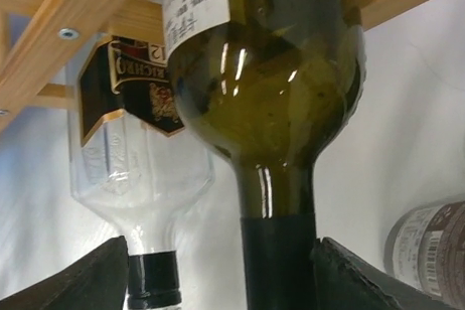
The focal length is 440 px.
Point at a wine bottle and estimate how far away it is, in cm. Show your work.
Position in the image: (142, 162)
Endpoints: (77, 200), (203, 194)
Apparent size = sqrt((203 - 77)**2 + (200 - 194)**2) = 126 px
Physical size ~ 6.6 cm
Depth = focal length * physical size / apparent size = 440 * 6.6 / 126 = 23.0 cm
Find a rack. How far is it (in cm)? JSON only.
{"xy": [76, 1], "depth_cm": 13.6}
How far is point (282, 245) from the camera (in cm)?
14.8
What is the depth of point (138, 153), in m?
0.220
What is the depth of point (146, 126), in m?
0.219
